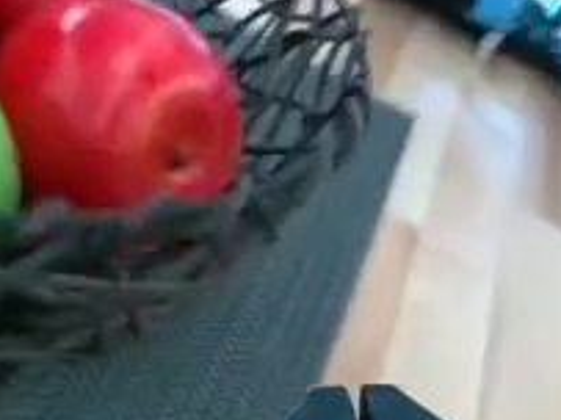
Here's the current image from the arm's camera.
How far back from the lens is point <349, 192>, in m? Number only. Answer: 0.44
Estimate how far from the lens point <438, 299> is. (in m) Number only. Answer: 0.41
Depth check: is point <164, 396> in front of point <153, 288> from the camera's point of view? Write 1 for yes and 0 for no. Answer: 0
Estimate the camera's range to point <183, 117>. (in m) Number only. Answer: 0.27
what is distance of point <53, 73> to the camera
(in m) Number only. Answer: 0.26
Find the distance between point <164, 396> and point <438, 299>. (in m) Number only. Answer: 0.16
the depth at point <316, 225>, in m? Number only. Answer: 0.41
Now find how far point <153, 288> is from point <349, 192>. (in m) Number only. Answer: 0.25
